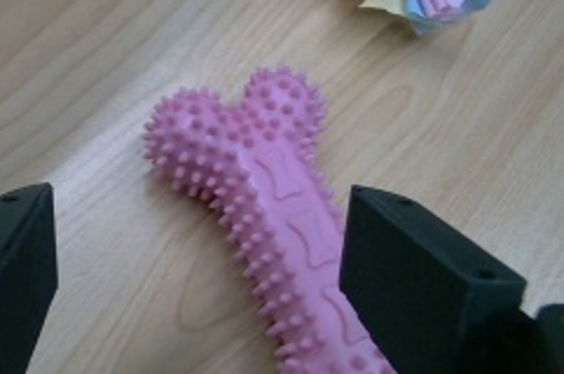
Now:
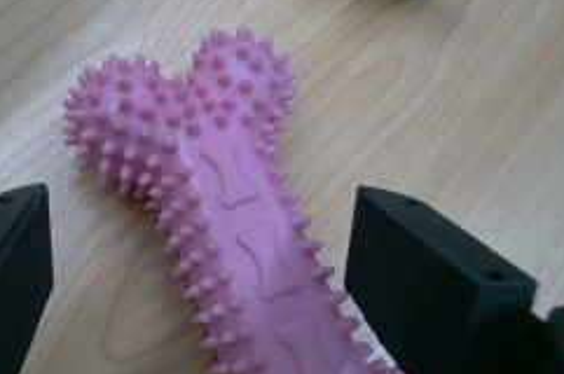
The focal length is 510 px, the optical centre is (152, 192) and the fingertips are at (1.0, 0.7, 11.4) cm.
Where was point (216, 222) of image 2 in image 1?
[270, 210]
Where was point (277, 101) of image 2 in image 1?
[312, 120]
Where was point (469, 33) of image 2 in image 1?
[466, 67]
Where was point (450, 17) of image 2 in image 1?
[449, 54]
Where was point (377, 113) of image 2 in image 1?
[392, 132]
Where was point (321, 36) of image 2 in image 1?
[343, 72]
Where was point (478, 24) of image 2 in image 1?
[473, 59]
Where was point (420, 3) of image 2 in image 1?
[422, 44]
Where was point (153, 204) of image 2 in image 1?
[216, 203]
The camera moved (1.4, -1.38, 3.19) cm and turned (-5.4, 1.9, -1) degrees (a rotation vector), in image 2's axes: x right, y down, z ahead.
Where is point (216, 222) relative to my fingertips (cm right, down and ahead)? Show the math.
Same point in image 1: (270, 210)
Lens distortion: small
Without the rotation = (270, 210) rotated by (5.4, -1.9, 1) degrees = (252, 164)
Parallax in y = 164 - 222 = -58 px
Pixels from centre = 164 - 192 = -28 px
Depth = (focal length * move down - pixels from centre * move ahead) / parallax = (510 * (-1.38) - (-28) * 3.19) / (-58) = (-703.8 - (-89.32)) / (-58) = -614.48 / (-58) = 10.6 cm
Right of the camera = (x - centre x) * depth / focal length = (216 - 152) * 10.6 / 510 = 1.3 cm
Down from the camera = (y - centre y) * depth / focal length = (222 - 192) * 10.6 / 510 = 0.6 cm
From the fingertips = (right, down, depth) - fingertips = (1.3, 0.6, 10.6) - (1.0, 0.7, 11.4) = (0.3, -0.1, -0.8) cm
Is that point where the fingertips would close? yes
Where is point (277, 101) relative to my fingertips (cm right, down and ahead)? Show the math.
Same point in image 1: (312, 120)
Lens distortion: small
Without the rotation = (312, 120) rotated by (5.4, -1.9, 1) degrees = (298, 74)
Parallax in y = 74 - 101 = -27 px
Pixels from centre = 74 - 192 = -118 px
Depth = (focal length * move down - pixels from centre * move ahead) / parallax = (510 * (-1.38) - (-118) * 3.19) / (-27) = (-703.8 - (-376.42)) / (-27) = -327.38 / (-27) = 12.1 cm
Right of the camera = (x - centre x) * depth / focal length = (277 - 152) * 12.1 / 510 = 3.0 cm
Down from the camera = (y - centre y) * depth / focal length = (101 - 192) * 12.1 / 510 = -2.2 cm
From the fingertips = (right, down, depth) - fingertips = (3.0, -2.2, 12.1) - (1.0, 0.7, 11.4) = (2.0, -2.9, 0.7) cm
Is that point where the fingertips would close? no
